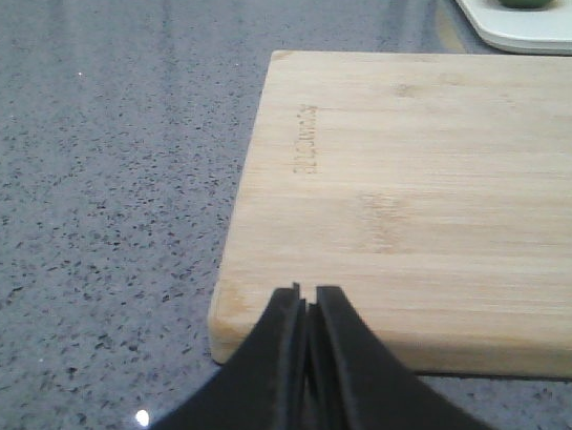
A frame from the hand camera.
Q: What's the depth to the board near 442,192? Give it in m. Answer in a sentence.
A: The range from the camera to the board near 442,192 is 0.199 m.
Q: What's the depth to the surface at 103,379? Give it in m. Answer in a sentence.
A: The range from the camera to the surface at 103,379 is 0.153 m.
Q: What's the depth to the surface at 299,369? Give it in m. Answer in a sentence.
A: The range from the camera to the surface at 299,369 is 0.099 m.
